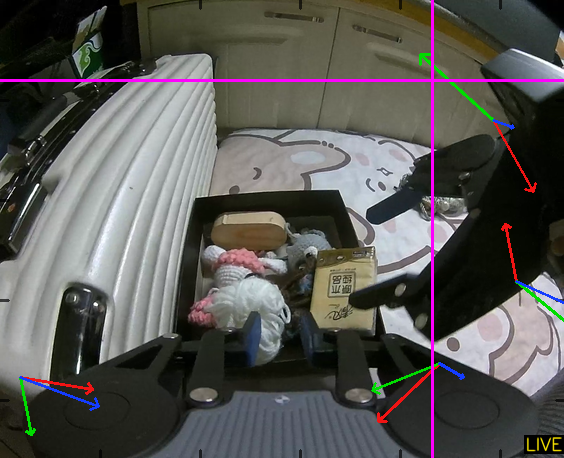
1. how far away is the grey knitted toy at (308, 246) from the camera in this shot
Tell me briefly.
Approximately 262 millimetres.
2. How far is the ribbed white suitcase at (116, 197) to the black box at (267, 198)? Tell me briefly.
193 millimetres or so.
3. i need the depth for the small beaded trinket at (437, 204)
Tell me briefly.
I'd estimate 395 millimetres.
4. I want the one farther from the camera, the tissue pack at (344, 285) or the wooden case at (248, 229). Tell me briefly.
The wooden case is deeper.
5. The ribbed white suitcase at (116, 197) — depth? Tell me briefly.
Somewhere near 132 millimetres.
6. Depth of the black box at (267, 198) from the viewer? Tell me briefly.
I'd say 304 millimetres.
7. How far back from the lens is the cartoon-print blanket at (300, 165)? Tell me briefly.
Somewhere near 441 millimetres.
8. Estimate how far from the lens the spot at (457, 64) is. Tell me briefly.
423 millimetres from the camera.
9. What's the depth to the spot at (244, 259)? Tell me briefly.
254 millimetres from the camera.
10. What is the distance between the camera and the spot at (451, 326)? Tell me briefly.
The camera is 103 millimetres from the spot at (451, 326).
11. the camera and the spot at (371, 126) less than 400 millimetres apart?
No.
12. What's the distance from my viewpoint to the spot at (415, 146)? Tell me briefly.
It's roughly 552 millimetres from the lens.
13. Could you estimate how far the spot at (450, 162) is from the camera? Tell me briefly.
Depth: 141 millimetres.
